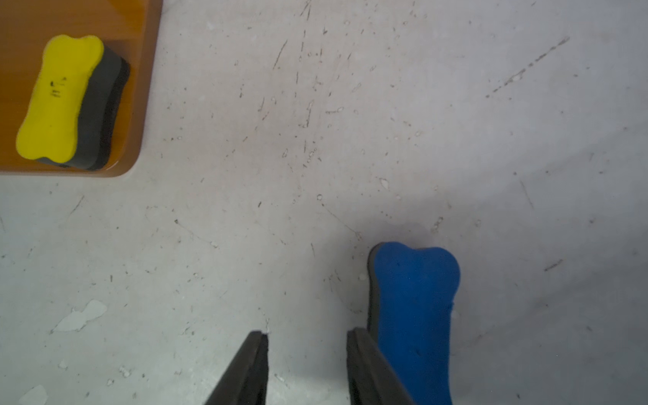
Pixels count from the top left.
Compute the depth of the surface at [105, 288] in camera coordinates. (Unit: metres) roughly 0.144 m
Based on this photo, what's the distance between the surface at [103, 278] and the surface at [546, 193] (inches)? roughly 9.8 in
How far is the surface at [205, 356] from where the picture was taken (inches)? roughly 5.4 in
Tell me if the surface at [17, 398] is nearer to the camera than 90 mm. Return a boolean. false
